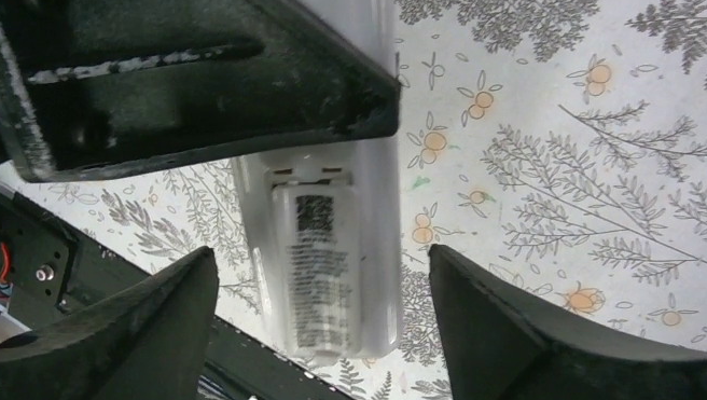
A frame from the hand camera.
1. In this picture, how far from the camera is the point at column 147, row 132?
0.108 m
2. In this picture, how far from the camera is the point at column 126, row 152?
0.105 m
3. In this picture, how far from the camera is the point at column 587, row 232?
0.282 m
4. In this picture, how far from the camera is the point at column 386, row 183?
0.132 m
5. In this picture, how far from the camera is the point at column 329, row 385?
0.352 m
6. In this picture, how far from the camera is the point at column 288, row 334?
0.152 m
